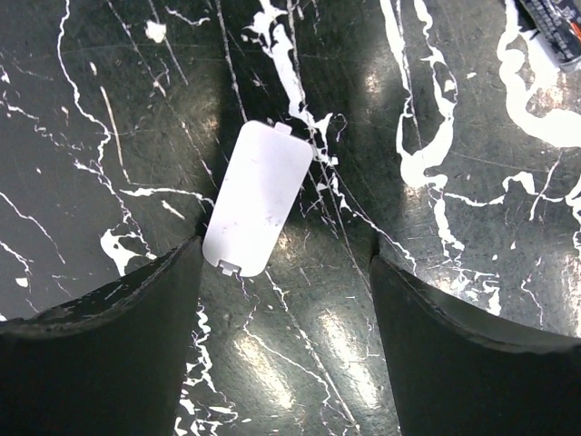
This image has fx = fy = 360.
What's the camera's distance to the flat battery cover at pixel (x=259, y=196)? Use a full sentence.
In this image, the depth of the flat battery cover at pixel (x=259, y=196) is roughly 0.132 m.

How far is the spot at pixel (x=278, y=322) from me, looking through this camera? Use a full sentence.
The photo places the spot at pixel (x=278, y=322) at a depth of 0.172 m.

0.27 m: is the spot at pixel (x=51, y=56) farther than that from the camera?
no

